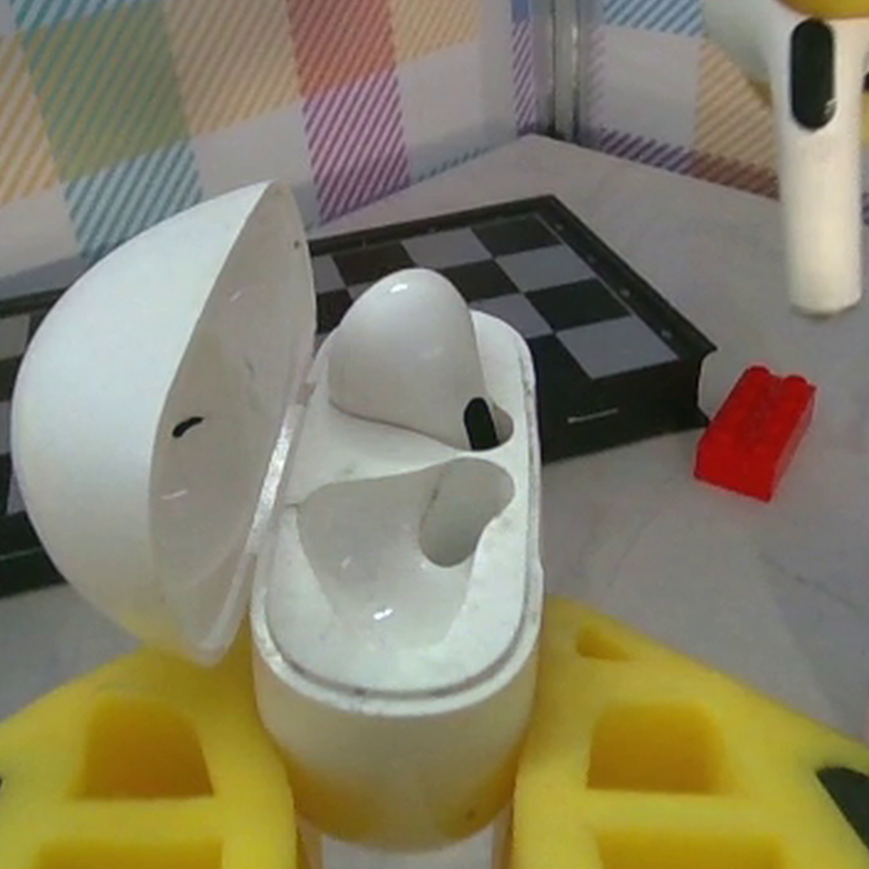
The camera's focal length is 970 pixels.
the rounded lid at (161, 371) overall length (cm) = 3.2
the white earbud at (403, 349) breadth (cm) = 1.3
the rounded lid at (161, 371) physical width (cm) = 2.2
